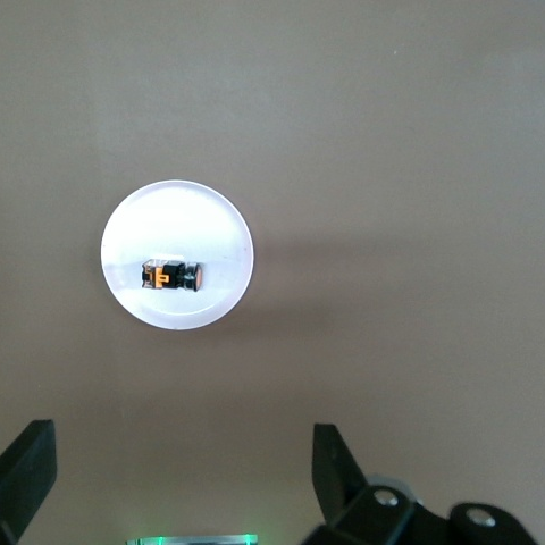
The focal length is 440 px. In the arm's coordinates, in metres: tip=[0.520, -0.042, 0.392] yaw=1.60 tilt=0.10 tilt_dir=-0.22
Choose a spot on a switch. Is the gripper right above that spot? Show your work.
Switch: pixel (168, 275)
Spot straight below the gripper: (213, 256)
Offset right in the picture ~ -0.052 m
Offset up in the picture ~ -0.017 m
Picture right, in the arm's axes = (cos(yaw), sin(yaw)) = (cos(1.60), sin(1.60)) = (-0.029, 1.000)
Picture up, in the arm's axes = (-sin(yaw), cos(yaw)) = (-1.000, -0.029)
Move = offset right * picture right + offset up * picture up = -0.052 * (-0.029, 1.000) + (-0.017) * (-1.000, -0.029) = (0.019, -0.052) m
Target = tip + move = (0.520, -0.042) + (0.019, -0.052) = (0.539, -0.094) m
Distance to move = sqrt(0.019**2 + (-0.052)**2) = 0.055 m
Lined up (within 0.02 m)? 0.055 >= 0.02, so no
